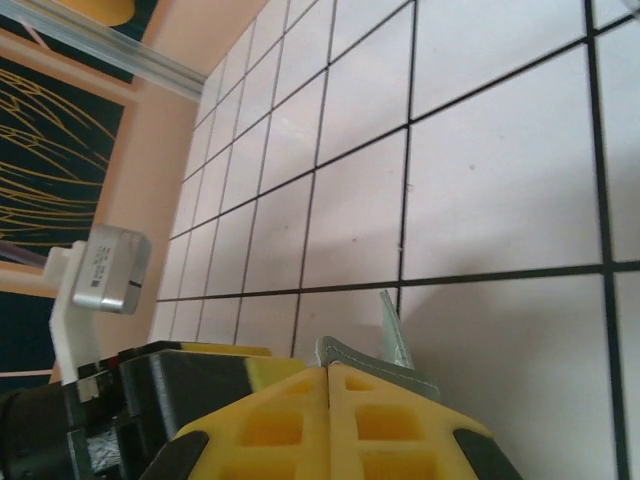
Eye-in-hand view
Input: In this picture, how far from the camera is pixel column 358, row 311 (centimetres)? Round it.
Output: 24 centimetres or so.
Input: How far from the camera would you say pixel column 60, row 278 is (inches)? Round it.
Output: The depth is 8 inches.
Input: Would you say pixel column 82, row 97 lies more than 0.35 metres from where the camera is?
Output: Yes.
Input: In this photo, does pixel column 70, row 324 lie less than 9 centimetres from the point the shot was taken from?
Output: No.
